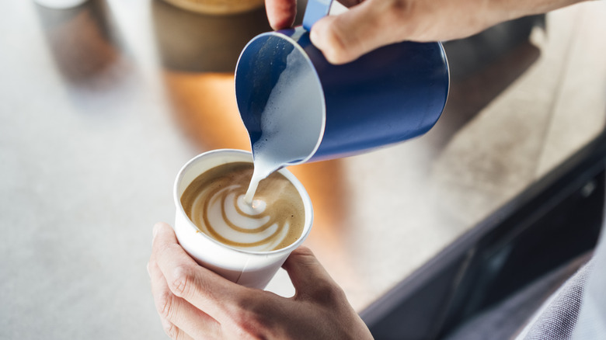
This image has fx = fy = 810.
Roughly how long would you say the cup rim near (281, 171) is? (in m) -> 0.090m
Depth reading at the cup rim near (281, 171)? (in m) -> 0.523m
